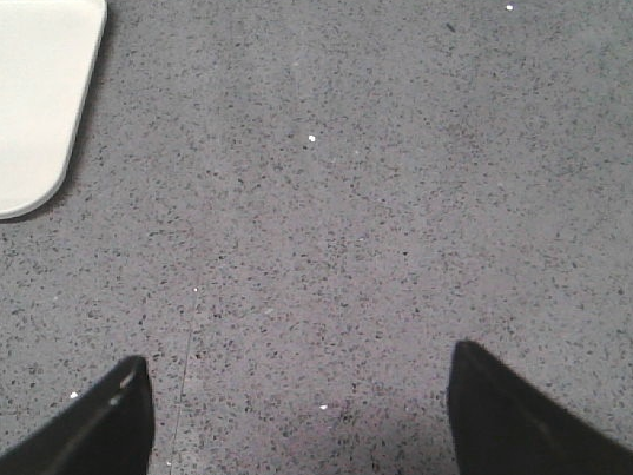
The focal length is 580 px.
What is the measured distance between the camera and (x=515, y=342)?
1.022 feet

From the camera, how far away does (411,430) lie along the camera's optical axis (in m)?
0.286

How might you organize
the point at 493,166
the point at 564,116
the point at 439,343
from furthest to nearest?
the point at 564,116 → the point at 493,166 → the point at 439,343

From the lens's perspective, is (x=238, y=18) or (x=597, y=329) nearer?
(x=597, y=329)

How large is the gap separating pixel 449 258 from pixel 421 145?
86mm

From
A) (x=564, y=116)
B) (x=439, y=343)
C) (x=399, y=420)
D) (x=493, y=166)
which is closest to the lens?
(x=399, y=420)

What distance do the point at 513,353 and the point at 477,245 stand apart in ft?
0.216

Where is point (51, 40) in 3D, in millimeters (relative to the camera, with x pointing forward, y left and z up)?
(433, 200, 148)

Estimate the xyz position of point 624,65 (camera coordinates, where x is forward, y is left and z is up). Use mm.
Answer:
(426, -219, 123)

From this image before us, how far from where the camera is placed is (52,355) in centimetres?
30.3

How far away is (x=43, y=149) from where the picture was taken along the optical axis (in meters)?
0.377

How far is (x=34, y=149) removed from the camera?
377 millimetres

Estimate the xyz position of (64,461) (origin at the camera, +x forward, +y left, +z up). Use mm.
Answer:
(76, 33, -29)

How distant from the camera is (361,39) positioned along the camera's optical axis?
1.442 ft

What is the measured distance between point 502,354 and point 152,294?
0.192 meters

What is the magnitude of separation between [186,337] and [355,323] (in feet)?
0.299

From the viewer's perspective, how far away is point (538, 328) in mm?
316

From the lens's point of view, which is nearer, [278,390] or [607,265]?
[278,390]

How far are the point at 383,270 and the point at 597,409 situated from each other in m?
0.126

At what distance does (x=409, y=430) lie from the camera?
0.286 meters

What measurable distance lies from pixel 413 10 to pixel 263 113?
0.158 metres

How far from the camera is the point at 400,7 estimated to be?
461mm

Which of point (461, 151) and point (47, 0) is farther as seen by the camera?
point (47, 0)
